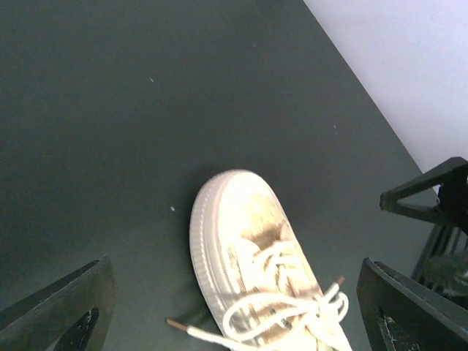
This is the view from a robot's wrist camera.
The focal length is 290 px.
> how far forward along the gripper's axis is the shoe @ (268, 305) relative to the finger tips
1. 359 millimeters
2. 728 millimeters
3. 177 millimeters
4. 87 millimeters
4
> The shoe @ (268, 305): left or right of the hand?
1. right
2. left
1
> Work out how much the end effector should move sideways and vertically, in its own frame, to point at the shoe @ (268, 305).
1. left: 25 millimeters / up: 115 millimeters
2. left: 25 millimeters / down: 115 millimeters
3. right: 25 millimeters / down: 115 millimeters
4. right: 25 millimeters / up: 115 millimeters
3
